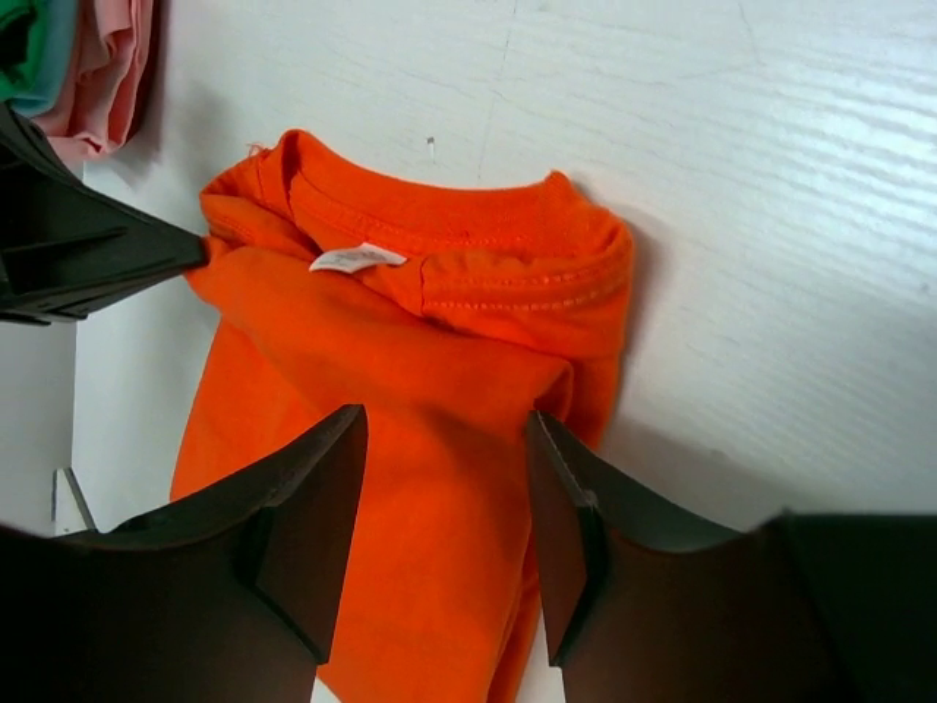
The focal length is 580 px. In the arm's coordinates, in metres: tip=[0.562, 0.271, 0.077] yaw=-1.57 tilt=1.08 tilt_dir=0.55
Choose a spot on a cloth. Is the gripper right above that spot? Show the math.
Cloth: pixel (495, 325)
Going straight down, the gripper lands at: (505, 415)
Error right in the picture ~ -0.011 m
Error up in the picture ~ 0.026 m
Picture right, in the arm's axes = (cos(yaw), sin(yaw)) = (cos(-1.57), sin(-1.57)) = (0.001, -1.000)
Picture up, in the arm's axes = (-sin(yaw), cos(yaw)) = (1.000, 0.001)
Move = error right * picture right + error up * picture up = -0.011 * (0.001, -1.000) + 0.026 * (1.000, 0.001) = (0.026, 0.011) m
New position = tip + move = (0.562, 0.271) + (0.026, 0.011) = (0.588, 0.282) m
Distance to move = sqrt(0.026**2 + 0.011**2) = 0.028 m
Lined up (within 0.02 m)? 0.028 >= 0.02, so no
